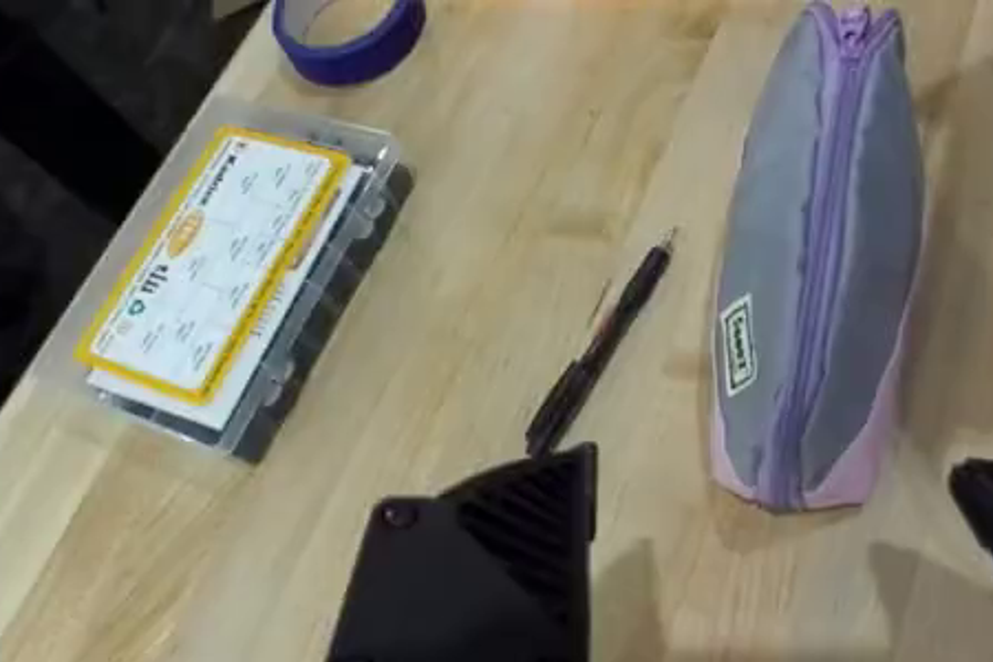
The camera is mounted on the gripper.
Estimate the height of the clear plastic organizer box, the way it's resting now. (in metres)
Approx. 0.036 metres
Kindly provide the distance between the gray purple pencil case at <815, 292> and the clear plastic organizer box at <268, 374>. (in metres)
Approx. 0.272 metres
